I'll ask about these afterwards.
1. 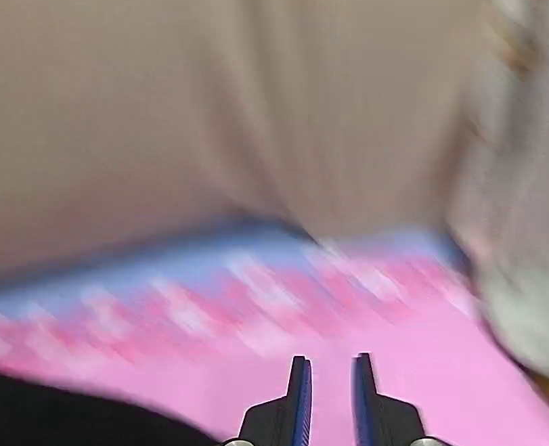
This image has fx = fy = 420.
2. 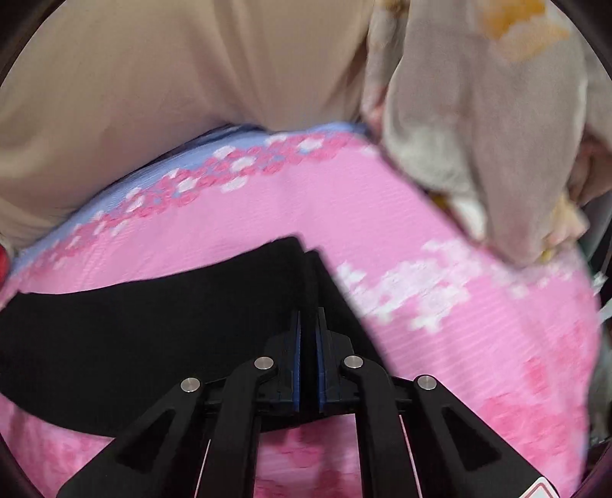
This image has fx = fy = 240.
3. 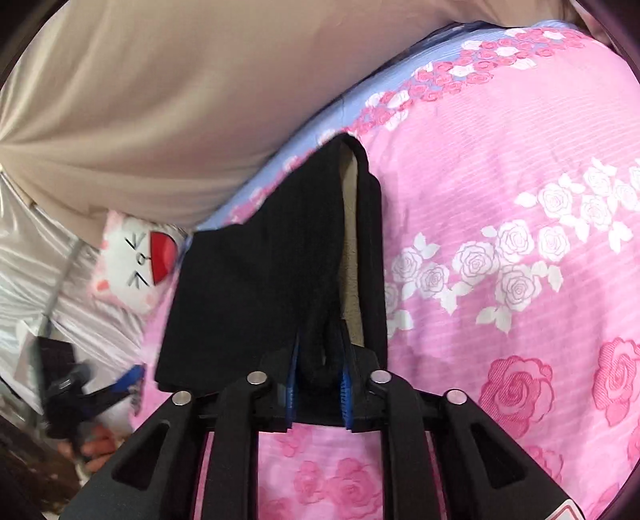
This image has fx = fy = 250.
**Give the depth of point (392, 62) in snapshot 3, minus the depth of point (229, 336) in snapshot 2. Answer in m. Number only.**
0.171

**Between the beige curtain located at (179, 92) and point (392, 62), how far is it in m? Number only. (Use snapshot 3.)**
0.371

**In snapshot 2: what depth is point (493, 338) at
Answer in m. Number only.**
0.119

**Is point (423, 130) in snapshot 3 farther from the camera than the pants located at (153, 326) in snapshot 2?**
yes

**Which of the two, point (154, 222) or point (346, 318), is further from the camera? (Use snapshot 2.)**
point (154, 222)

